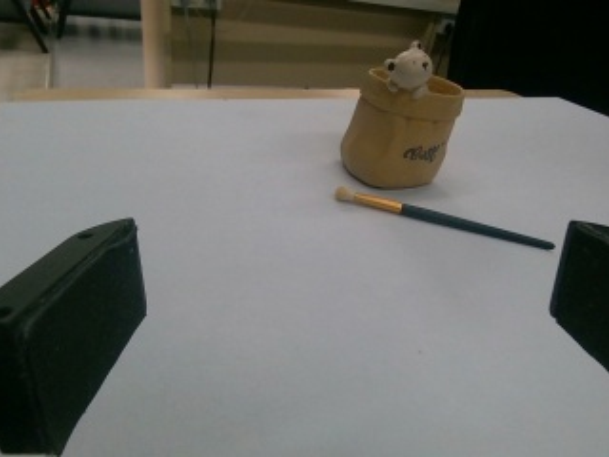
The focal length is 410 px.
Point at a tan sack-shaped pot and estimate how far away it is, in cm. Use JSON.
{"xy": [400, 126], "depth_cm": 29.8}
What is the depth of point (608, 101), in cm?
101.2
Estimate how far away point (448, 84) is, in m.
0.332
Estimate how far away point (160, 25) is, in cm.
149.7
